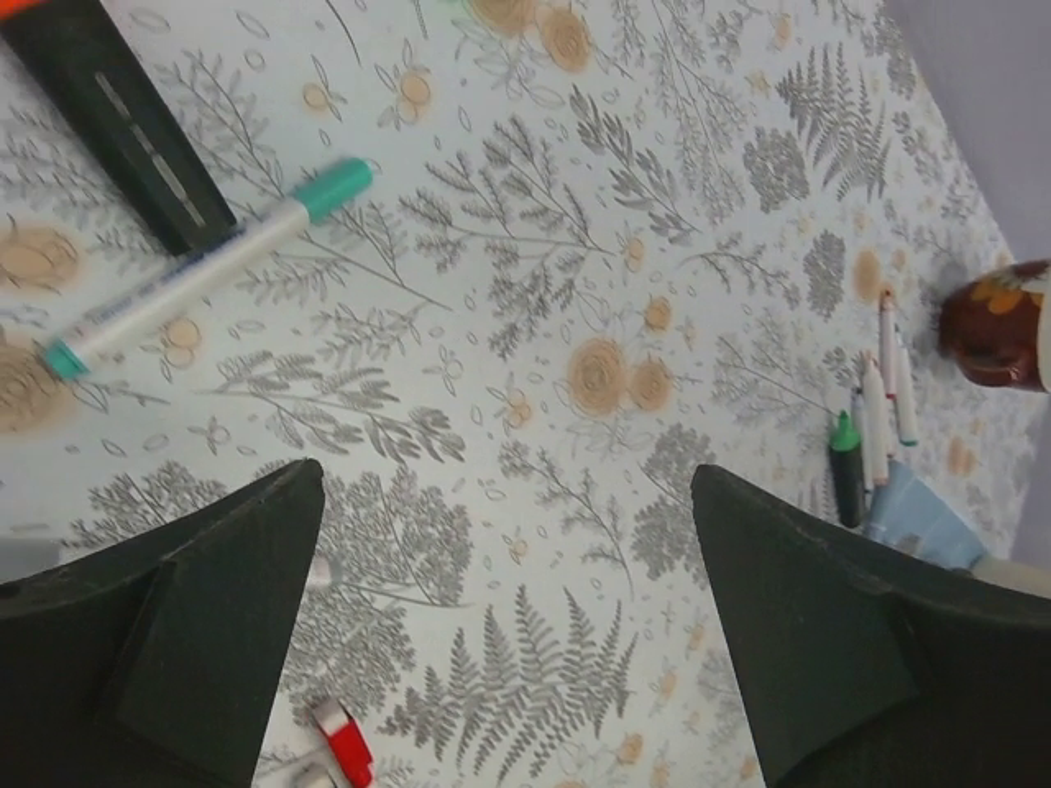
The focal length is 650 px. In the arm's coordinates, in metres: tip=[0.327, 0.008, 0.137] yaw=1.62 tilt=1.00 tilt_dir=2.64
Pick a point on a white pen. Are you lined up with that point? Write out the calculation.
White pen: at (110, 327)
Spot straight below the gripper: (308, 428)
Error right in the picture ≈ -0.063 m
Error up in the picture ≈ 0.036 m
Picture right, in the arm's axes = (cos(yaw), sin(yaw)) = (cos(1.62), sin(1.62)) = (-0.049, 0.999)
Picture up, in the arm's axes = (-sin(yaw), cos(yaw)) = (-0.999, -0.049)
Move = error right * picture right + error up * picture up = -0.063 * (-0.049, 0.999) + 0.036 * (-0.999, -0.049) = (-0.033, -0.065) m
Goal = tip + move = (0.327, 0.008) + (-0.033, -0.065) = (0.294, -0.057) m
Length of the move = sqrt((-0.033)^2 + (-0.065)^2) = 0.073 m
Lined up (within 0.02 m)? 0.073 >= 0.02, so no
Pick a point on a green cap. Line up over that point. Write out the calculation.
Green cap: at (348, 179)
Spot straight below the gripper: (308, 428)
Error right in the picture ≈ 0.013 m
Error up in the picture ≈ 0.091 m
Picture right, in the arm's axes = (cos(yaw), sin(yaw)) = (cos(1.62), sin(1.62)) = (-0.049, 0.999)
Picture up, in the arm's axes = (-sin(yaw), cos(yaw)) = (-0.999, -0.049)
Move = error right * picture right + error up * picture up = 0.013 * (-0.049, 0.999) + 0.091 * (-0.999, -0.049) = (-0.092, 0.009) m
Goal = tip + move = (0.327, 0.008) + (-0.092, 0.009) = (0.235, 0.017) m
Length of the move = sqrt((-0.092)^2 + 0.009^2) = 0.092 m
Lined up before moving (within 0.02 m)? 0.092 >= 0.02, so no
